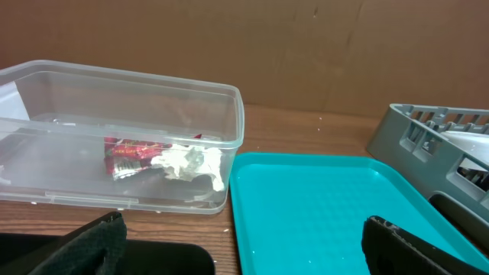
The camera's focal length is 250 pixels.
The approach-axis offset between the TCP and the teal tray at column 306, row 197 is 217 mm.
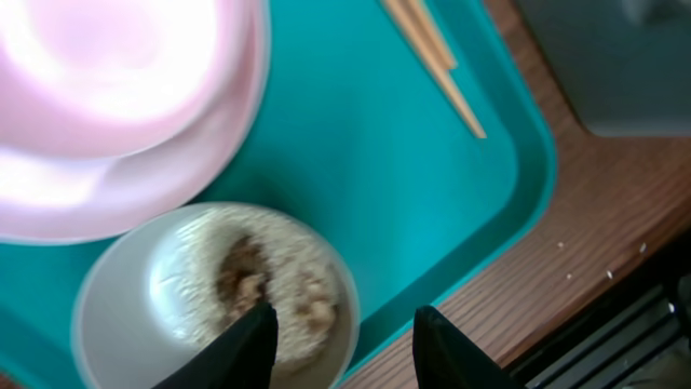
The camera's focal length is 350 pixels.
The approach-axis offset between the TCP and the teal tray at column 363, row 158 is 118 mm.
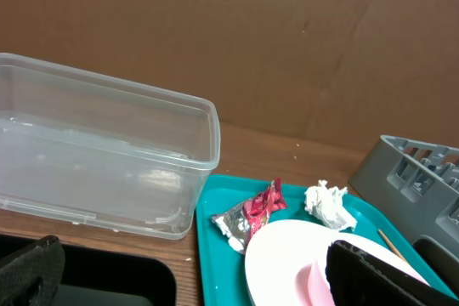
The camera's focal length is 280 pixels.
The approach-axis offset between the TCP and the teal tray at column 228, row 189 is 272 mm.
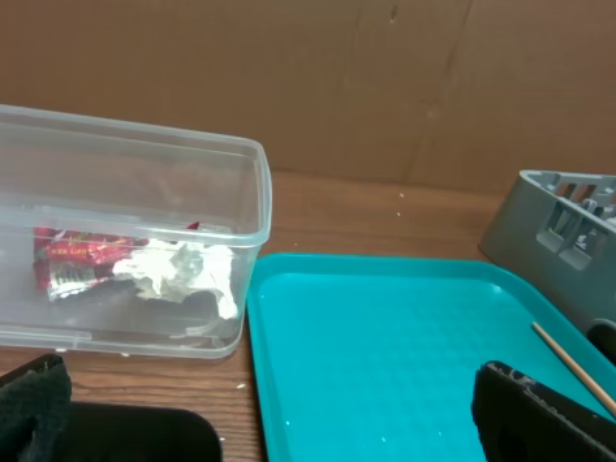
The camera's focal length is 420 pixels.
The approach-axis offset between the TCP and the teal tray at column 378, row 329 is 217 mm.
